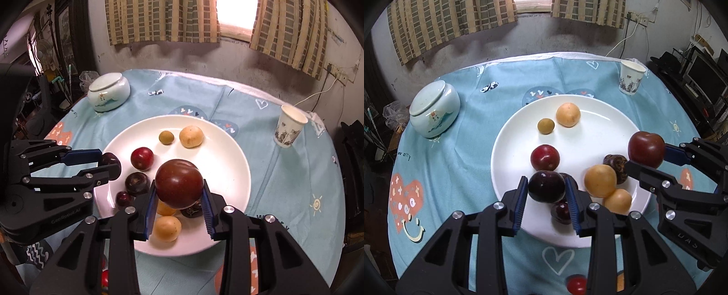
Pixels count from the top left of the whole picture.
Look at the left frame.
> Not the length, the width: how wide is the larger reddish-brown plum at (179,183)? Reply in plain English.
For the larger reddish-brown plum at (179,183), the width is 3.6 centimetres.
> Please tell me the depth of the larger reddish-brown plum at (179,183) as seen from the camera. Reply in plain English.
The larger reddish-brown plum at (179,183) is at a depth of 9.6 centimetres.
